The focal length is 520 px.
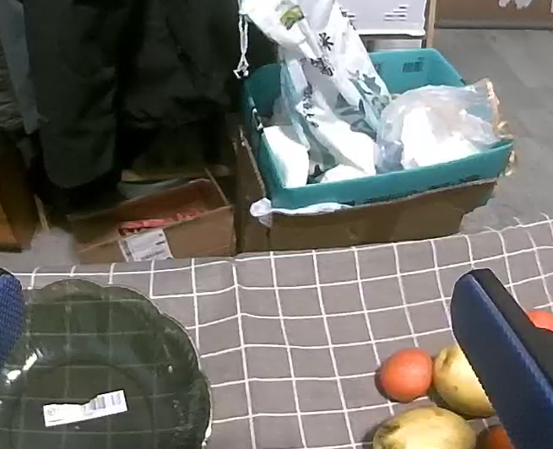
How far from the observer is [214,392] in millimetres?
415

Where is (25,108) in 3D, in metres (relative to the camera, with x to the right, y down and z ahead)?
(-0.329, -0.143, 0.611)

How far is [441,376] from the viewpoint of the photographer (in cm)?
40.2

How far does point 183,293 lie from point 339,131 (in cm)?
33.5

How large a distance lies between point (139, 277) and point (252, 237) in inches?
12.37

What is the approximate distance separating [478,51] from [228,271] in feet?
4.905

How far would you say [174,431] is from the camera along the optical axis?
39.9cm

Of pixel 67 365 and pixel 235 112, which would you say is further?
pixel 235 112

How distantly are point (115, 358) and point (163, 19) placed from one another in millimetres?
462

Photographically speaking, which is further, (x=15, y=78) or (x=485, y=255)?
(x=15, y=78)

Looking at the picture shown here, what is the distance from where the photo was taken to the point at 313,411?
0.411 meters

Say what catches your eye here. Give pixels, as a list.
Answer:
- dark green scalloped glass plate (78,422)

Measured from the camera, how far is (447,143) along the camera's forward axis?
0.703 metres

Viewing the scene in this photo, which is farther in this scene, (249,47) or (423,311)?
(249,47)

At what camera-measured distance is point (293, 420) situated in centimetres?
40.1

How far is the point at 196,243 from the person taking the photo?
86.4cm

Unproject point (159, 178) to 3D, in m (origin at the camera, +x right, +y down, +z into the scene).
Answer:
(-0.222, -0.085, 0.970)

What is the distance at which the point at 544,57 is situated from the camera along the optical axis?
162.4 centimetres
